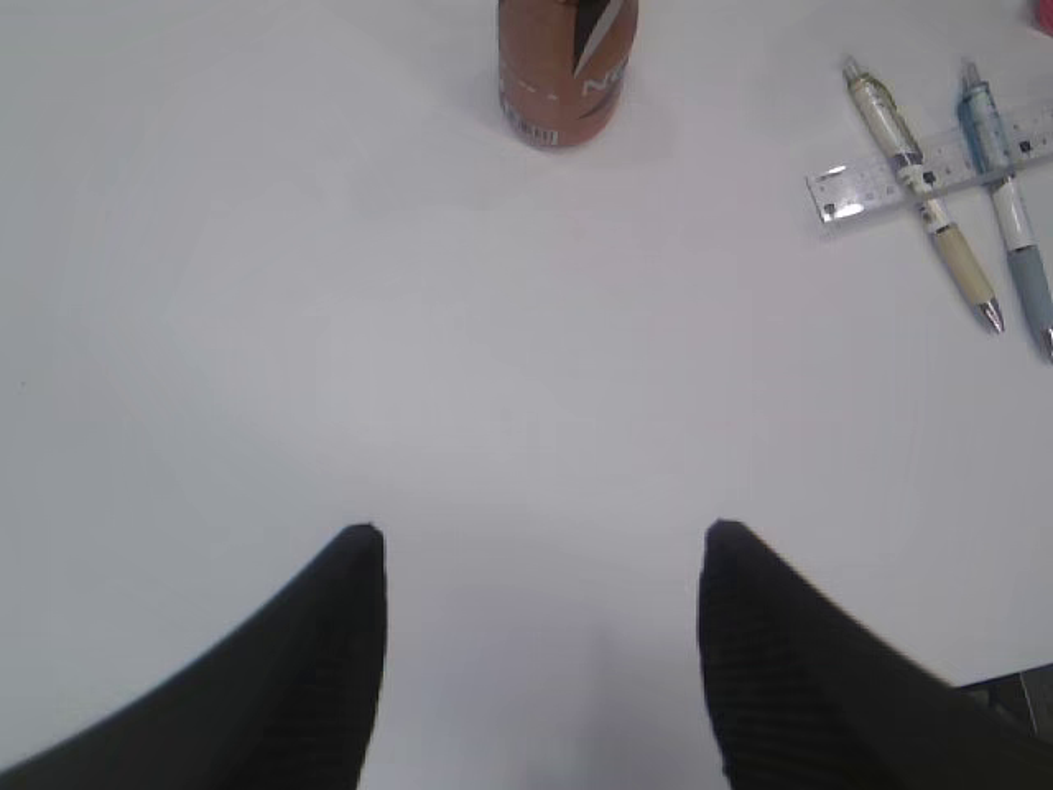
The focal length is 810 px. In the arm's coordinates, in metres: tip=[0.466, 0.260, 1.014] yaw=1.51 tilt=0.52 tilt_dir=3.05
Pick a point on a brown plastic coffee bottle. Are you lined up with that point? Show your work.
Brown plastic coffee bottle: at (565, 48)
Going straight down, the gripper lands at: (524, 519)
Gap right in the picture ~ 0.013 m
Gap up in the picture ~ 0.177 m
Picture right, in the arm's axes = (cos(yaw), sin(yaw)) = (cos(1.51), sin(1.51)) = (0.061, 0.998)
Picture up, in the arm's axes = (-sin(yaw), cos(yaw)) = (-0.998, 0.061)
Move = gap right * picture right + gap up * picture up = 0.013 * (0.061, 0.998) + 0.177 * (-0.998, 0.061) = (-0.176, 0.024) m
Goal = tip + move = (0.466, 0.260) + (-0.176, 0.024) = (0.290, 0.284) m
Length of the move = sqrt((-0.176)**2 + 0.024**2) = 0.178 m
Lined up (within 0.02 m)? 0.178 >= 0.02, so no
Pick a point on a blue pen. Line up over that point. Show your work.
Blue pen: at (978, 114)
Going straight down, the gripper lands at: (524, 519)
Gap right in the picture ~ 0.216 m
Gap up in the picture ~ 0.192 m
Picture right, in the arm's axes = (cos(yaw), sin(yaw)) = (cos(1.51), sin(1.51)) = (0.061, 0.998)
Picture up, in the arm's axes = (-sin(yaw), cos(yaw)) = (-0.998, 0.061)
Move = gap right * picture right + gap up * picture up = 0.216 * (0.061, 0.998) + 0.192 * (-0.998, 0.061) = (-0.178, 0.227) m
Goal = tip + move = (0.466, 0.260) + (-0.178, 0.227) = (0.288, 0.487) m
Length of the move = sqrt((-0.178)**2 + 0.227**2) = 0.288 m
Lined up already (within 0.02 m)? 0.288 >= 0.02, so no
